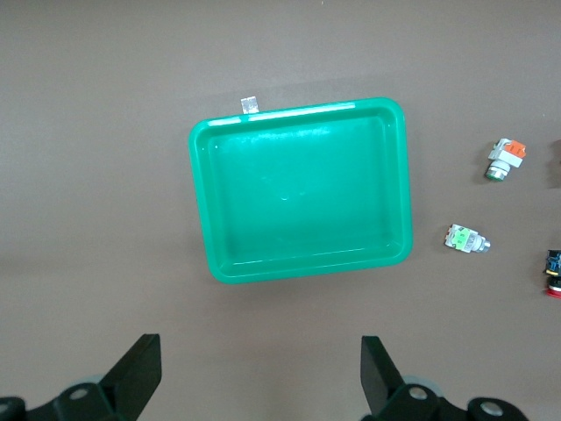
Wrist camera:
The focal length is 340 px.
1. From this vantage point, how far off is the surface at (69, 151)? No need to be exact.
Looks like 55 cm.
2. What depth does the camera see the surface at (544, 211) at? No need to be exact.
Close to 56 cm.
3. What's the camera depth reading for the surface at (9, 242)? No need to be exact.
The depth is 58 cm.
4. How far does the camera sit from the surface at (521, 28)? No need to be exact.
Approximately 52 cm.
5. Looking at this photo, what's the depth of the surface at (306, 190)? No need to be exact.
About 56 cm.
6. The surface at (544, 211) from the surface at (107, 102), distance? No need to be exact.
About 74 cm apart.
